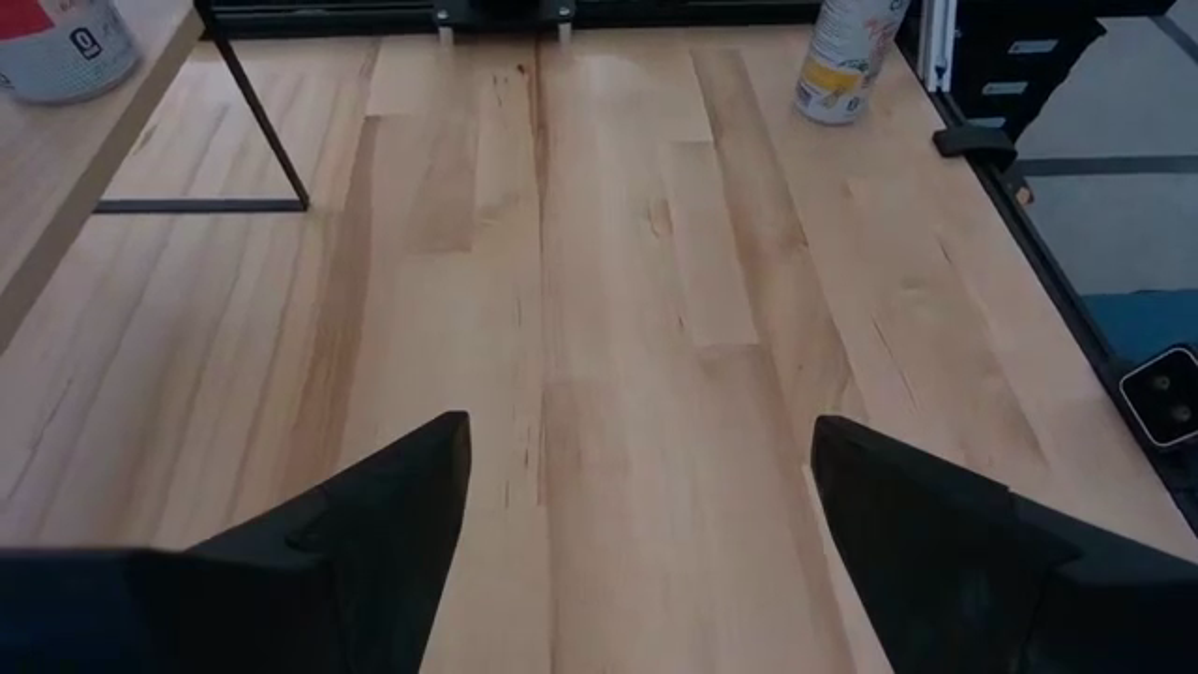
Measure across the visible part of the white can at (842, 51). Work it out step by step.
Actual size ≈ 5.4 cm
Edge pixels: (813, 39), (880, 68)
Apparent size = √((880 - 813)² + (68 - 39)²) = 73 px
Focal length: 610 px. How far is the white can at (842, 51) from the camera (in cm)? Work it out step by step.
Distance from the camera = focal length · actual size / apparent size = 610 · 5.4 / 73 = 45.1 cm
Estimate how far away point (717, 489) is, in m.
0.320
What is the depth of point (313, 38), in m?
0.544
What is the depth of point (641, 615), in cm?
28.6
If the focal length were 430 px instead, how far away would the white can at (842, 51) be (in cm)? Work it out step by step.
Distance from the camera = focal length · actual size / apparent size = 430 · 5.4 / 73 = 31.8 cm
